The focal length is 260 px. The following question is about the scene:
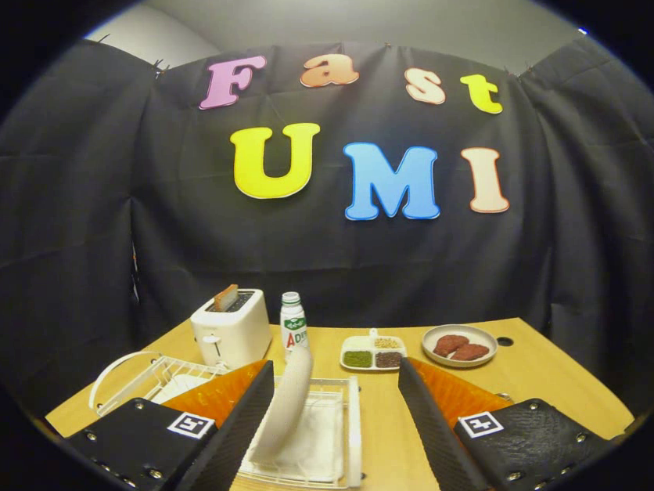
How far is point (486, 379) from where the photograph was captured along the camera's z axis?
0.386 metres

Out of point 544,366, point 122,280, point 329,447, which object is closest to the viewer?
point 329,447

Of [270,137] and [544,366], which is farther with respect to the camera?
[270,137]

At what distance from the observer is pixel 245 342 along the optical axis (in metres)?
0.442

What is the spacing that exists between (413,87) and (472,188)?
54.9 cm

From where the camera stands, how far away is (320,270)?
2.781ft

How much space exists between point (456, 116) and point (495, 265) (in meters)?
0.707

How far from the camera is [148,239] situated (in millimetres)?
845

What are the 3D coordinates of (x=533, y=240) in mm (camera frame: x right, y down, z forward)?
(833, -45, 791)

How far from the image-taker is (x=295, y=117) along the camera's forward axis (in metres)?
0.841

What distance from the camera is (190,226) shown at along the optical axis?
0.844 m

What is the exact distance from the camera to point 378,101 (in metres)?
0.835

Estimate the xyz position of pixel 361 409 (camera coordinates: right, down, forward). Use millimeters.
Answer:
(59, 338, 369)

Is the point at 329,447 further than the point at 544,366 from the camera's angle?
No

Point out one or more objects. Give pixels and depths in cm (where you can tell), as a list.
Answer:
- dish rack (335, 449): 25.5 cm
- white toaster (231, 328): 42.4 cm
- white divided dish (371, 353): 54.5 cm
- plate (291, 404)
- small white bottle (294, 322): 47.0 cm
- white wire basket (147, 374)

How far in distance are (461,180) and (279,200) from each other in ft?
2.172

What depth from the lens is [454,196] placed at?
831mm

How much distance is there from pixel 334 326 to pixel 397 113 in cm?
93.8
